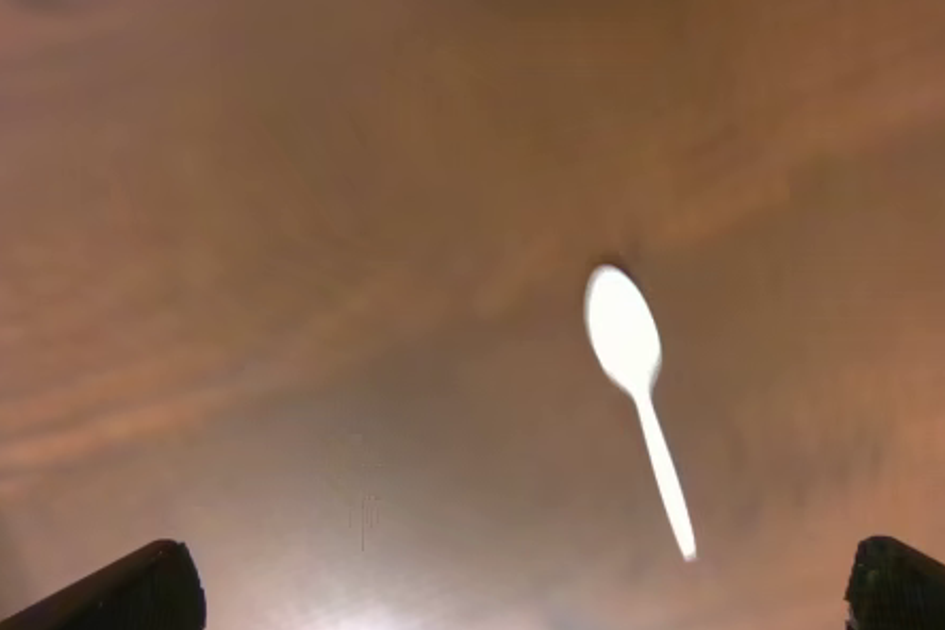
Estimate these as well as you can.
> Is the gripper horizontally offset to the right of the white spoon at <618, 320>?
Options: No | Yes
No
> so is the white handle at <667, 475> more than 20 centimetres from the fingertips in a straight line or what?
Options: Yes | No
Yes
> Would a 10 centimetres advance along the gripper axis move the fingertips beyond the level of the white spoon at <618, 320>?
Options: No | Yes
No
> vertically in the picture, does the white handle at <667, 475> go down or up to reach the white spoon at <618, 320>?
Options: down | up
up
